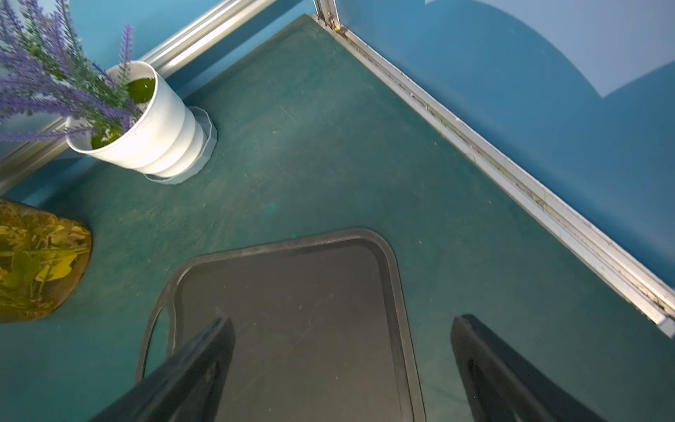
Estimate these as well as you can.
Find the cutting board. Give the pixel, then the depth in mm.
column 302, row 292, 279 millimetres
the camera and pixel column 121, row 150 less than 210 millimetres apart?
No
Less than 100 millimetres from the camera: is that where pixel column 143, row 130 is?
No
